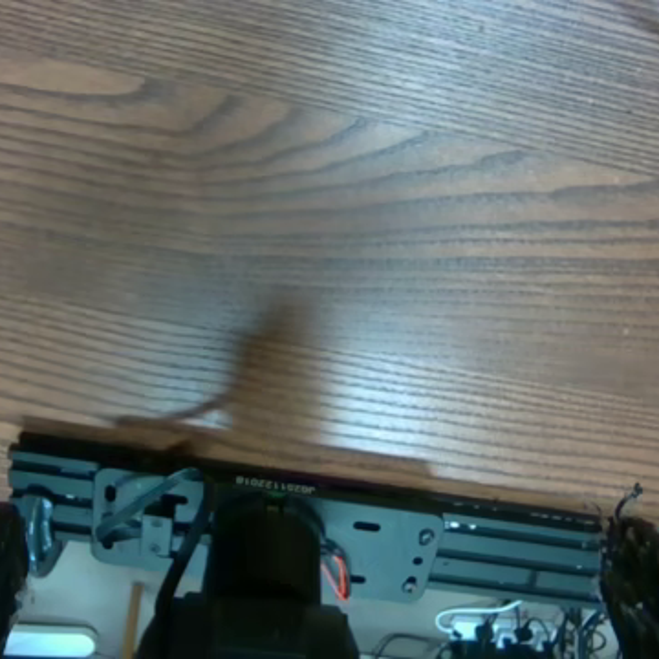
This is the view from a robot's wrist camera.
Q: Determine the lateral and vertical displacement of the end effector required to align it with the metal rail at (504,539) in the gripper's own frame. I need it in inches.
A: Right: 4.4 inches, down: 7.9 inches.
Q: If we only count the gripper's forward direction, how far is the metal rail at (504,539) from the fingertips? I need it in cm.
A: 19.7 centimeters.
